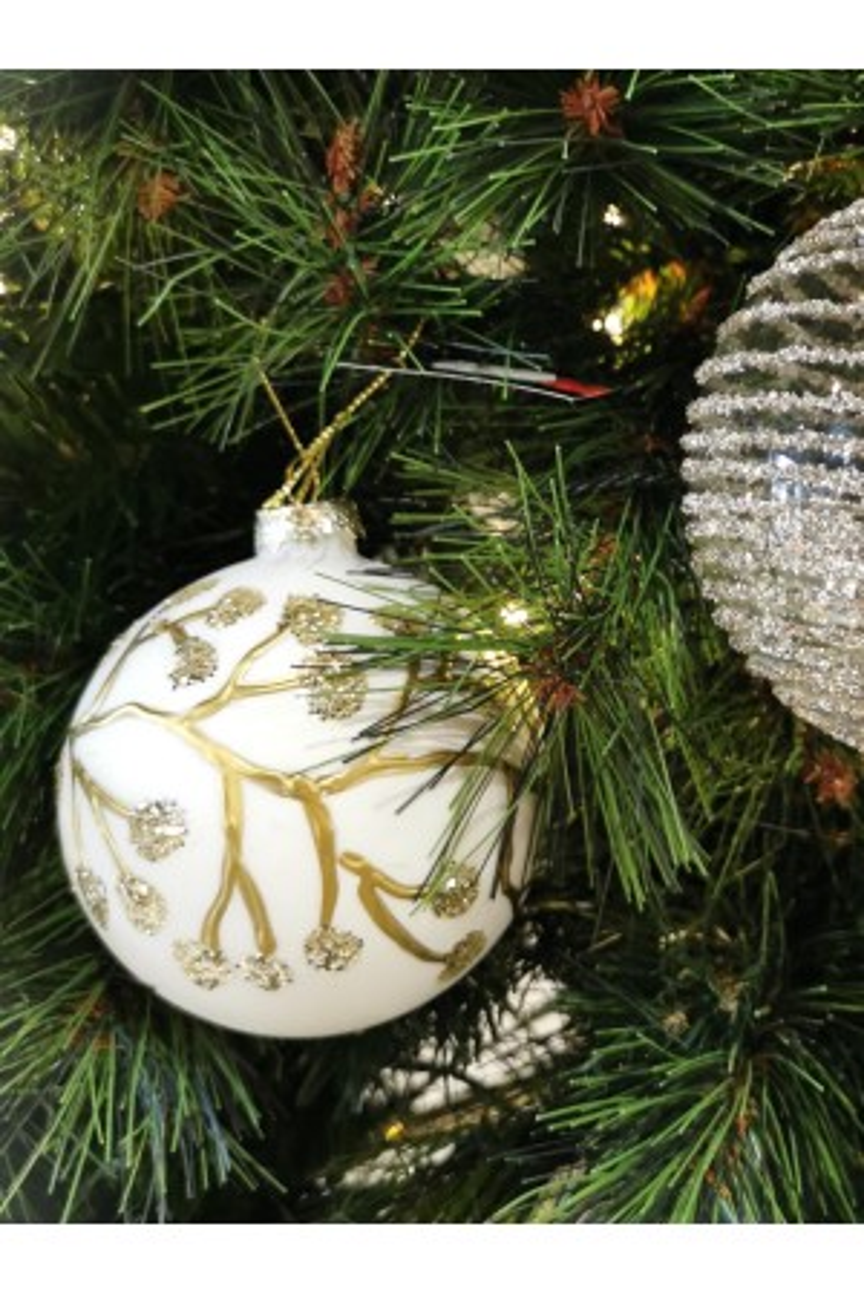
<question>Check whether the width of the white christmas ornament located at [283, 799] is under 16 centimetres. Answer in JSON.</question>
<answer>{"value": true}</answer>
